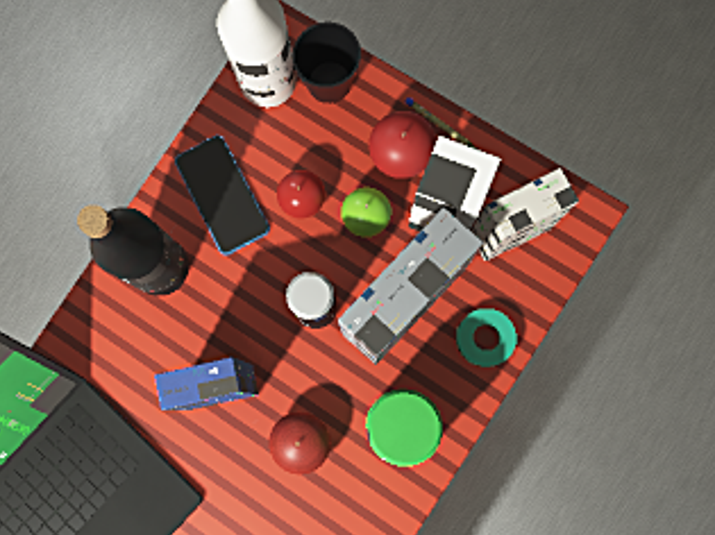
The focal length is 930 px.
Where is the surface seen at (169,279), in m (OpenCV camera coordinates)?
(-0.227, 0.015, 1.101)

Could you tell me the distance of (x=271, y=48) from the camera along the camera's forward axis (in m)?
1.03

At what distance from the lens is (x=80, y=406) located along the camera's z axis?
3.725 feet

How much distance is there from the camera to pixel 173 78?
81.28 inches

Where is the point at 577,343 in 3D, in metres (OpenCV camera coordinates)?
(0.448, 0.156, 1.967)

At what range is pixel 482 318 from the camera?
3.744ft

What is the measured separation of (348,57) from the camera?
117.2 centimetres

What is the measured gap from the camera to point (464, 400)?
1145 mm

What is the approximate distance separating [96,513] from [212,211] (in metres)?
0.40

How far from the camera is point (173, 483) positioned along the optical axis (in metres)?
1.12

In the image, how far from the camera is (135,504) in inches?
43.98
